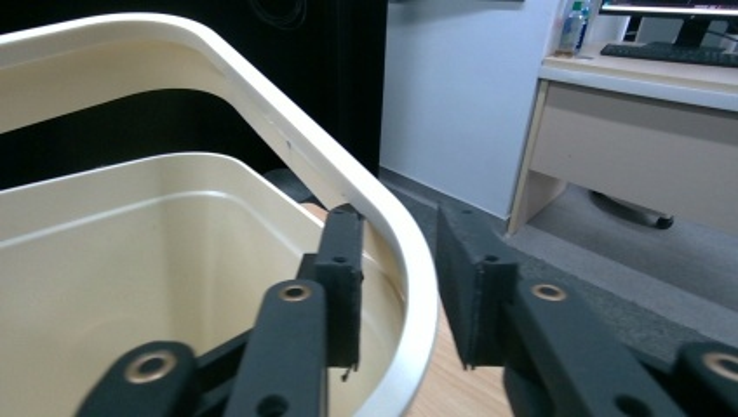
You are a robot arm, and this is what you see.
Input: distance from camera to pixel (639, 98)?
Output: 112.8 centimetres
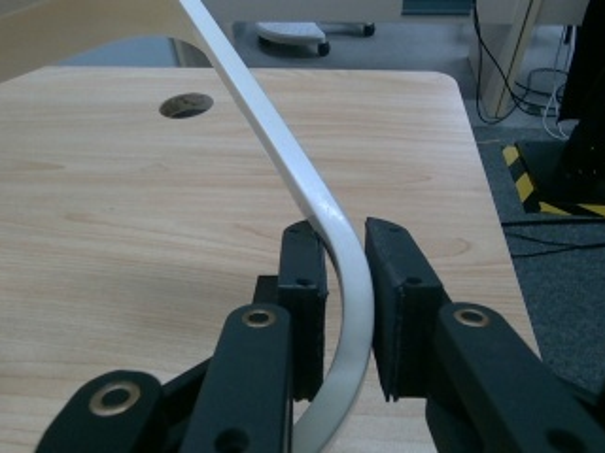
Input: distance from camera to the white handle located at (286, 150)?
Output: 11.0 centimetres
